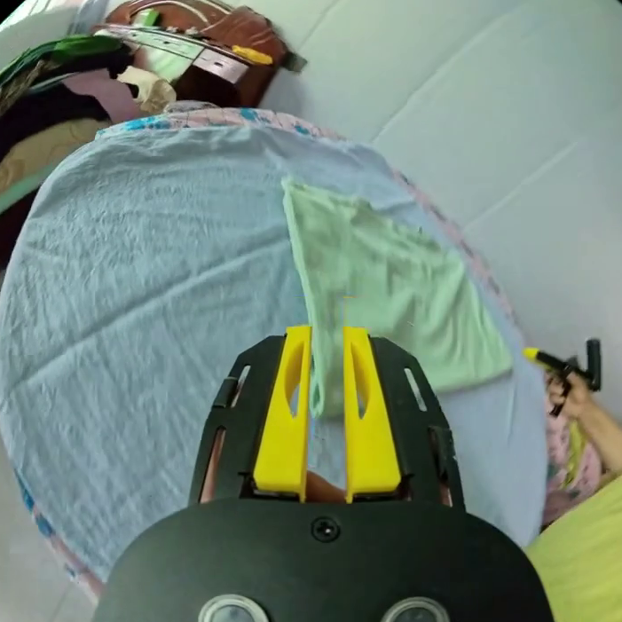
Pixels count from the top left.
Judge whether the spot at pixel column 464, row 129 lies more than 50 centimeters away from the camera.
yes
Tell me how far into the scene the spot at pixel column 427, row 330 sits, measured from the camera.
34.8 centimeters
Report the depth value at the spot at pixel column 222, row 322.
20.8 centimeters
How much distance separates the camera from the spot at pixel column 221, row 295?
22.0 centimeters
